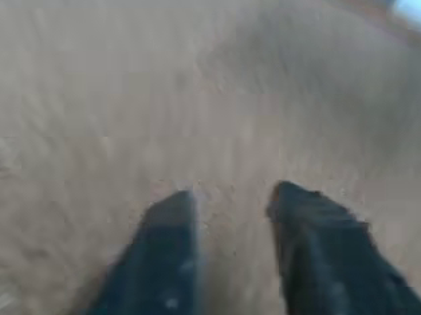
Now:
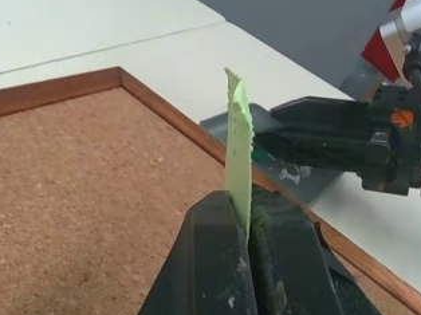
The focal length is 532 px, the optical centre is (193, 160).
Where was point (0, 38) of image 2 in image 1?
out of view
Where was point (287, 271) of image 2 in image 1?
on the gripper
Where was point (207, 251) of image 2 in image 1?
on the gripper
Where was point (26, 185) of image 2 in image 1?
out of view
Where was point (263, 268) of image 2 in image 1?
on the gripper
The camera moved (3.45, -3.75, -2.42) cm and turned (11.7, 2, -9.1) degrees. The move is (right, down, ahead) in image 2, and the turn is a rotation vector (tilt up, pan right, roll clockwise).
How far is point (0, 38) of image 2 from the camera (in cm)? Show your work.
Same point in image 1: out of view, so can't triangulate
Depth by eye ≈ 34.9 cm
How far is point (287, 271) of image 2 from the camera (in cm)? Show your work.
Same point in image 1: it moves with the camera, so can't triangulate
Depth by eye ≈ 6.8 cm
